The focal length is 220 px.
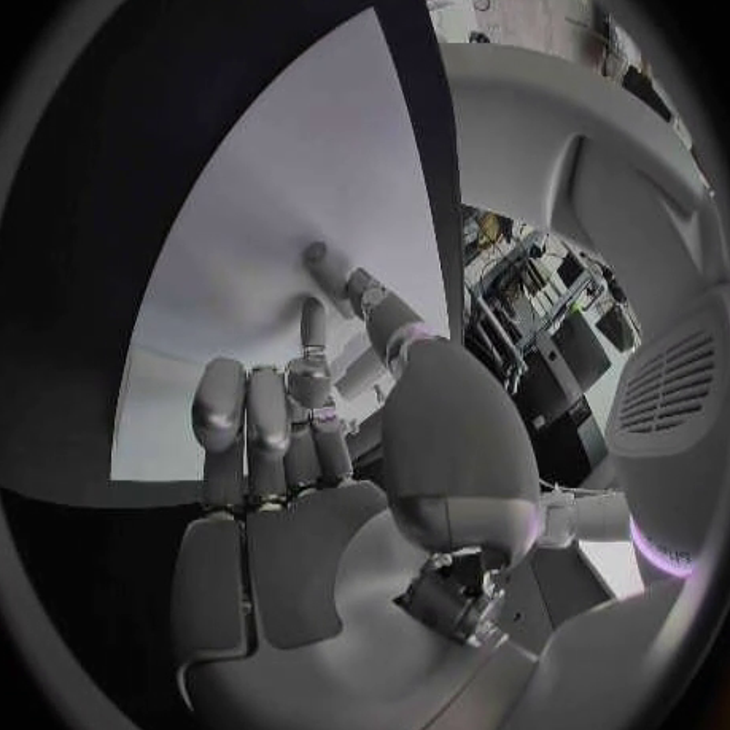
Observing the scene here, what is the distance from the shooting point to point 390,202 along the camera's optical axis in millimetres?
109

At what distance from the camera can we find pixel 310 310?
119mm

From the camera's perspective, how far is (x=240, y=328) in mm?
117

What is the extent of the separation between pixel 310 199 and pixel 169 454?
232 millimetres

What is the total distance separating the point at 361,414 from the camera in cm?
35.5

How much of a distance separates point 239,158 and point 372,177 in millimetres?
64

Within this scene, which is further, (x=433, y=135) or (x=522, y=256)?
(x=522, y=256)

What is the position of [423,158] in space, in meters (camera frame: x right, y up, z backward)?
(0.034, 0.093, -0.097)

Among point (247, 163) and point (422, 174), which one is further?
point (422, 174)

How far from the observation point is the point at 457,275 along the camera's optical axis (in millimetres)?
205

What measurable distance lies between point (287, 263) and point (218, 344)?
6.2cm

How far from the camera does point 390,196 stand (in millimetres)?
106

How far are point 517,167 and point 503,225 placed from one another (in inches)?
41.18

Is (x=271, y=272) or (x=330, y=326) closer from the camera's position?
(x=271, y=272)

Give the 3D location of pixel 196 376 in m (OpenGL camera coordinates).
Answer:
(-0.117, -0.007, -0.120)

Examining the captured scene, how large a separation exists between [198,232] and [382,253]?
0.108m

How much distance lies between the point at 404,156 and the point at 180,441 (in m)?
0.256

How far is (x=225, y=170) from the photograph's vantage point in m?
0.059

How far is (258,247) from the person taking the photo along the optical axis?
90 millimetres

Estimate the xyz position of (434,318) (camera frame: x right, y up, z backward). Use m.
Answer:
(0.082, 0.043, -0.240)

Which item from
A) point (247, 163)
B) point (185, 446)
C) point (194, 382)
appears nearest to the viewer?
point (247, 163)

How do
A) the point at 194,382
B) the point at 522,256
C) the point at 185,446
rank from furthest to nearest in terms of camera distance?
the point at 522,256
the point at 185,446
the point at 194,382

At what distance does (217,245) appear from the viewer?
0.077 meters
